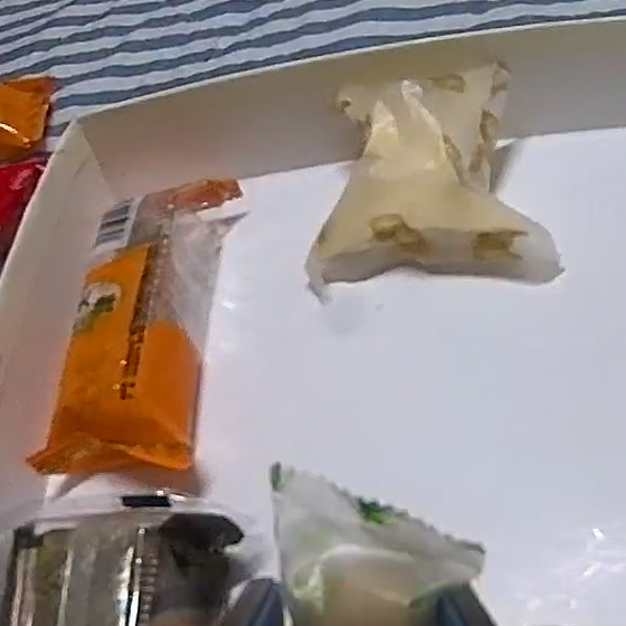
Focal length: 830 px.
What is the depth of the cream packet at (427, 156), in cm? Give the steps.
Actual size ~ 7.0 cm
Edges: (422, 77), (435, 272)
Apparent size = sqrt((435 - 422)**2 + (272 - 77)**2) = 195 px
Depth = focal length * actual size / apparent size = 830 * 7.0 / 195 = 29.8 cm
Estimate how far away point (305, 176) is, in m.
0.338
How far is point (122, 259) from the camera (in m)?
0.293
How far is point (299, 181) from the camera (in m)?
0.337
